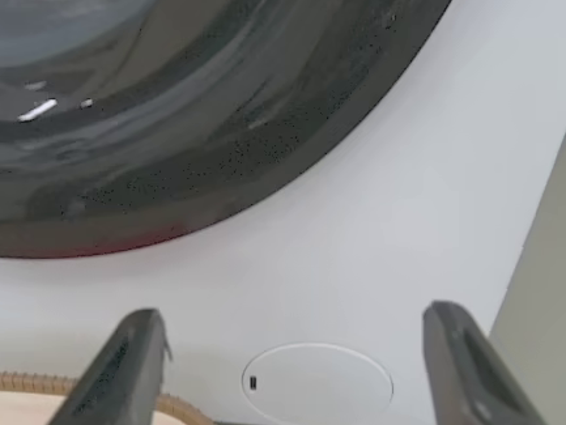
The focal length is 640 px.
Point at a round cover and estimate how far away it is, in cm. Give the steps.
Position in the image: (316, 387)
Edge pixels: (245, 387), (392, 387)
Size in pixels = 392 - 245 = 147 px
Actual size ≈ 11.5 cm
Depth = focal length × actual size / size in pixels = 640 × 11.5 / 147 = 50.1 cm
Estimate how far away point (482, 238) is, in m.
0.38
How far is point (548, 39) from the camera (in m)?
0.29
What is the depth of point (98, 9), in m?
0.31
